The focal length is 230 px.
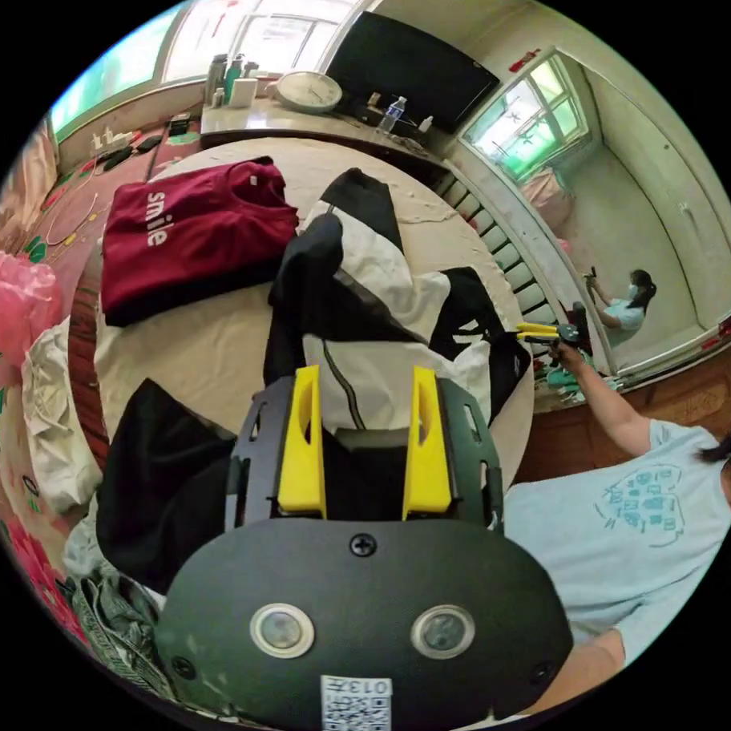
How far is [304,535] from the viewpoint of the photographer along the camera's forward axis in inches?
1.82

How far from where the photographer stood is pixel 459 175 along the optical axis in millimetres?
1051

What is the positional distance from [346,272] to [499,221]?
118.5 cm

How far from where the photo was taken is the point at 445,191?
3.855 ft

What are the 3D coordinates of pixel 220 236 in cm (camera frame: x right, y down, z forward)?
(-21.5, -19.2, 26.5)

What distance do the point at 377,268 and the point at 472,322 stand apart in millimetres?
286

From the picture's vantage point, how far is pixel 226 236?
269mm

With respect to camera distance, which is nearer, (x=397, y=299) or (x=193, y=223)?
(x=193, y=223)

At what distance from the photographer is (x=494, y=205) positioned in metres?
1.01

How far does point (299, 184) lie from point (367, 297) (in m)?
0.41

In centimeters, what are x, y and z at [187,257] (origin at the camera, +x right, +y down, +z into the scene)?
(-25.6, -15.7, 24.6)

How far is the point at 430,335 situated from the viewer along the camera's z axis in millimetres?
449

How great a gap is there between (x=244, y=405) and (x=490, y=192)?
5.231 feet

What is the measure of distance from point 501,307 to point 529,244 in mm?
694

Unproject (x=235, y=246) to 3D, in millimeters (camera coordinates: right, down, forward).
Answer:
(-196, -180, 282)

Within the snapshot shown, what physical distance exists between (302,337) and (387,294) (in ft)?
0.61

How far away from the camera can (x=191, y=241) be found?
246 mm

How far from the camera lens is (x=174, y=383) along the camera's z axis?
0.25m

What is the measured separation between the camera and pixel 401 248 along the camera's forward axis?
0.50 metres
